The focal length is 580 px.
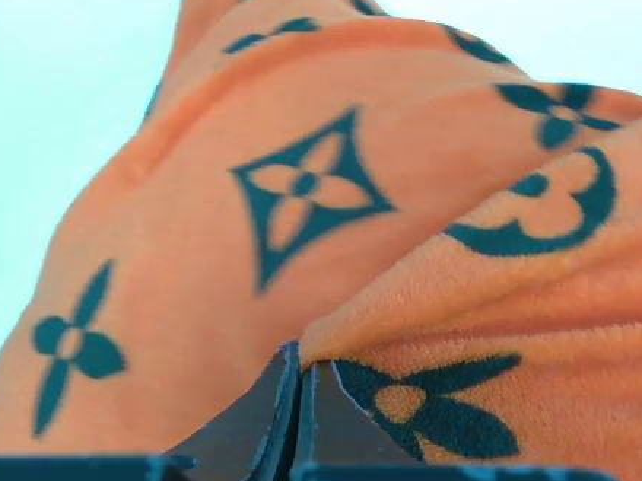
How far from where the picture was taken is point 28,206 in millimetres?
357

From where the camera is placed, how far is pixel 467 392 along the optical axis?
0.16m

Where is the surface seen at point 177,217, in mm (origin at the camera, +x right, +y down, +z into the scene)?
(-54, -8, 217)

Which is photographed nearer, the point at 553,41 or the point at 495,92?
the point at 495,92

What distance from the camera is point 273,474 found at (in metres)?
0.07

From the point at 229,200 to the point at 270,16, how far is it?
10.3 cm

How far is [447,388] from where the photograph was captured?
0.512ft

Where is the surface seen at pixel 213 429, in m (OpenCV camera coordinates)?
(-0.017, 0.029, 0.087)

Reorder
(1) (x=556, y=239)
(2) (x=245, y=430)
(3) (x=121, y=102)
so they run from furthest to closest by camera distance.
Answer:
(3) (x=121, y=102), (1) (x=556, y=239), (2) (x=245, y=430)

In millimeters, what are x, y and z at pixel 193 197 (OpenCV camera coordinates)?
(-48, -16, 220)

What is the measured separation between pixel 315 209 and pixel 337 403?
0.11 m

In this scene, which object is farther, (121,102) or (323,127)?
(121,102)

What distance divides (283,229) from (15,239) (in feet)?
0.75

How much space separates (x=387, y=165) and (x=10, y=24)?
0.982ft

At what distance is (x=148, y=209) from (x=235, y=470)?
0.551 ft

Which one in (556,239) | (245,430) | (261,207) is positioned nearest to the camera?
(245,430)

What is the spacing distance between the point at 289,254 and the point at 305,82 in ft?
0.26

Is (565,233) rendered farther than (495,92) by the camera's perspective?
No

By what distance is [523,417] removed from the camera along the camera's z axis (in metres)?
0.15

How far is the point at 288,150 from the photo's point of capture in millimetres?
222

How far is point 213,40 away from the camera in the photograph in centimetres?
27.1

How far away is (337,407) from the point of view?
0.10 m

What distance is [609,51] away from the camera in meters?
0.41
